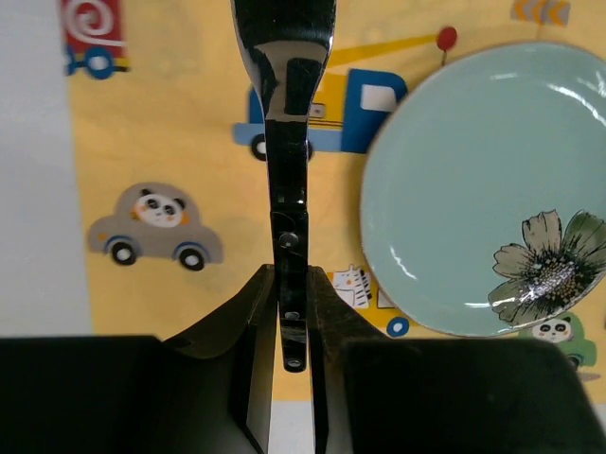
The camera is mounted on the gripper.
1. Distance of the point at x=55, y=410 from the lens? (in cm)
About 3.0cm.
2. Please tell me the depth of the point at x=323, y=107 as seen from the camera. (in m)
Close to 0.231m.
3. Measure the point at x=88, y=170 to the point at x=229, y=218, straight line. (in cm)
It's about 9.3cm.
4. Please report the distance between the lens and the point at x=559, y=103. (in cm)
Roughly 23.5cm from the viewpoint.
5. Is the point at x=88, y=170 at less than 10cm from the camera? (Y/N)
N
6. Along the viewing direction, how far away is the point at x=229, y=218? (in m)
The depth is 0.249m.
